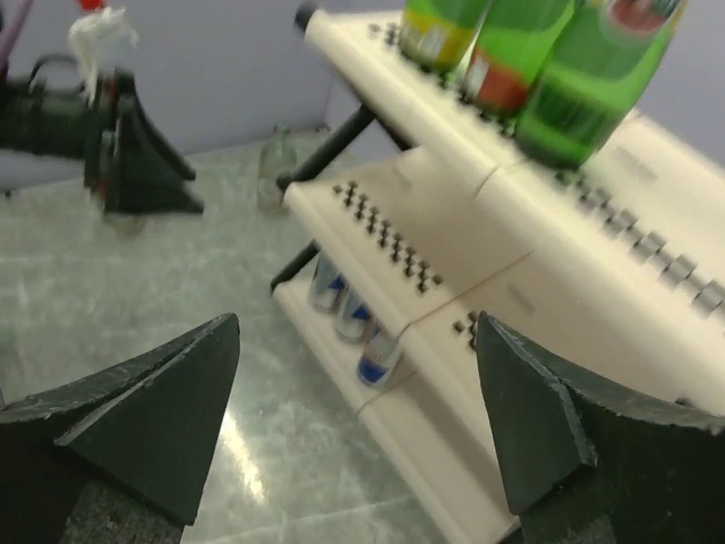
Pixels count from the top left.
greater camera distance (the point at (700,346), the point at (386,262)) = the point at (386,262)
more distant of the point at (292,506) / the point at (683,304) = the point at (292,506)
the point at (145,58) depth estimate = 0.725m
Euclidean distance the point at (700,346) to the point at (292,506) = 0.469m
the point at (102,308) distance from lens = 0.633m
